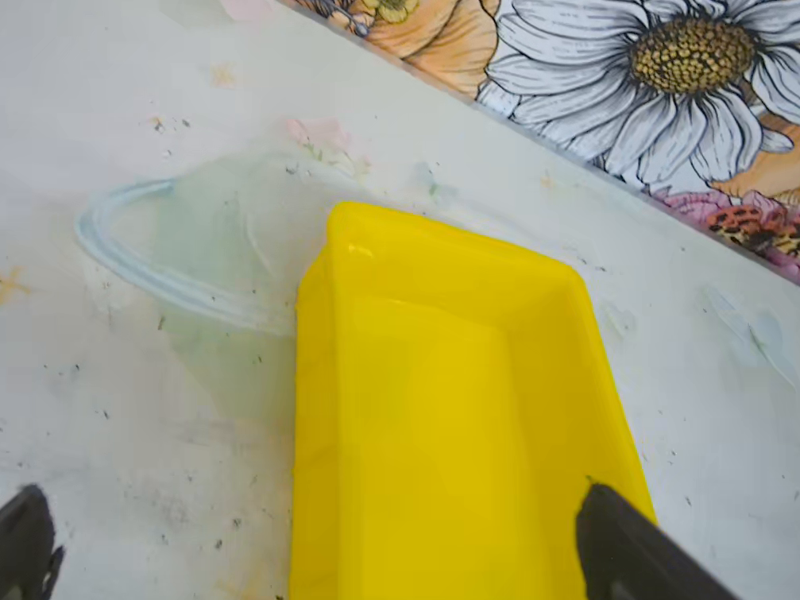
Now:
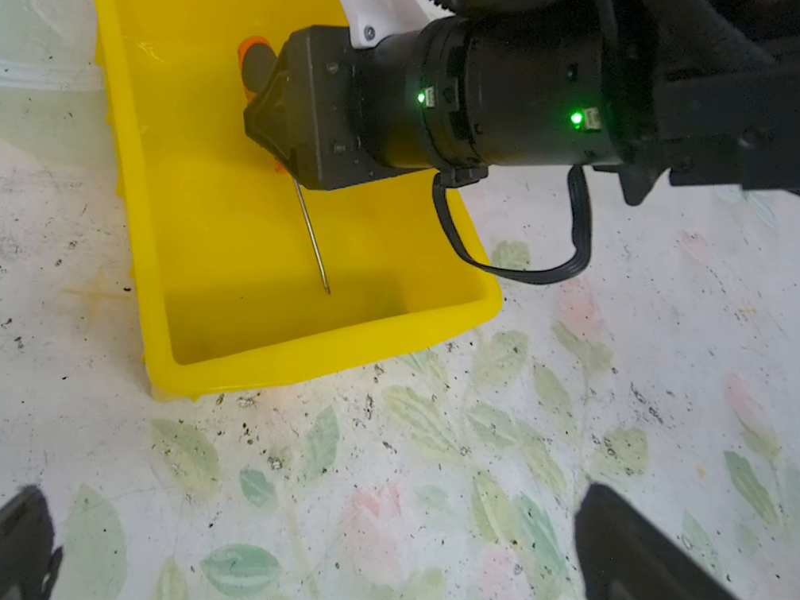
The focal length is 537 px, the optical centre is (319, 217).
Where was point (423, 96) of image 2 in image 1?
moved
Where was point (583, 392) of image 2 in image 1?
out of view
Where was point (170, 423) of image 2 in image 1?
out of view
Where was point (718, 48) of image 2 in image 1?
moved
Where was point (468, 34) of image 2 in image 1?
moved
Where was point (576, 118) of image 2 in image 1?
moved
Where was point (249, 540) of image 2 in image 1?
out of view
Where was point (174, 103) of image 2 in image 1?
[357, 367]
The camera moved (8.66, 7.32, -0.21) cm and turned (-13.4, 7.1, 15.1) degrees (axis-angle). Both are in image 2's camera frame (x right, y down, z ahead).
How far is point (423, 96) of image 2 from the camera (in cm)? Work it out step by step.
Same point in image 1: it moved, so can't triangulate
Depth ~ 21.0 cm
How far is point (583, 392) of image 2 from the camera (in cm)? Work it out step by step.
Same point in image 1: out of view, so can't triangulate
Depth ~ 36.8 cm
